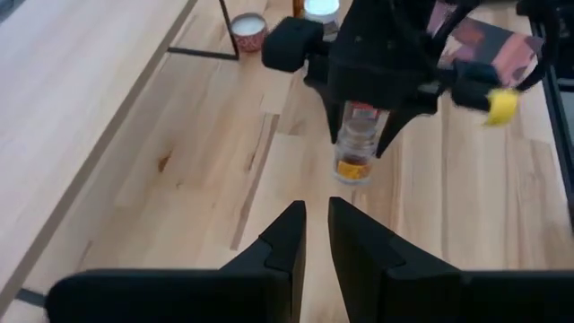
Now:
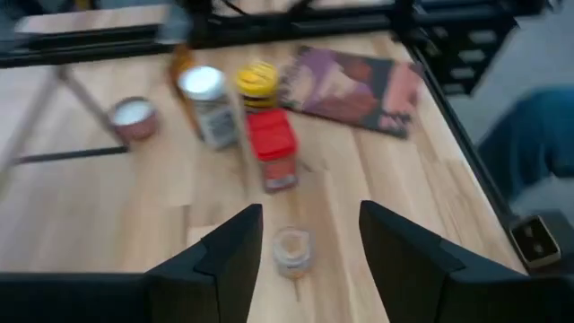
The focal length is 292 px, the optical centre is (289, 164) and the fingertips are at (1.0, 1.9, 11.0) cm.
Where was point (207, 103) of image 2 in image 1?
[319, 26]
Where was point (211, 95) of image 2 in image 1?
[324, 18]
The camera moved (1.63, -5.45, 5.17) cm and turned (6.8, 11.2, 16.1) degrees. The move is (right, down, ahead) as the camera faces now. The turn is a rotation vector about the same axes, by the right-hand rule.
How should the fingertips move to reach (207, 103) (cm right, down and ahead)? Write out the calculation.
In image 1: (319, 26)
Lens distortion: small
With the camera's turn undone = (319, 26) rotated by (-6.8, -11.2, -16.1) degrees = (229, 70)
Shift in y = 70 - 103 = -33 px
Pixels from centre = 70 - 164 = -94 px
Depth = (focal length * move down - pixels from centre * move ahead) / shift = (292 * (-5.45) - (-94) * 5.17) / (-33) = (-1591.4 - (-485.98)) / (-33) = -1105.42 / (-33) = 33.5 cm
Right of the camera = (x - centre x) * depth / focal length = (207 - 289) * 33.5 / 292 = -9.4 cm
Down from the camera = (y - centre y) * depth / focal length = (103 - 164) * 33.5 / 292 = -7.0 cm
From the fingertips = (right, down, depth) - fingertips = (-9.4, -7.0, 33.5) - (1.0, 1.9, 11.0) = (-10.4, -8.9, 22.5) cm
Between the fingers? no
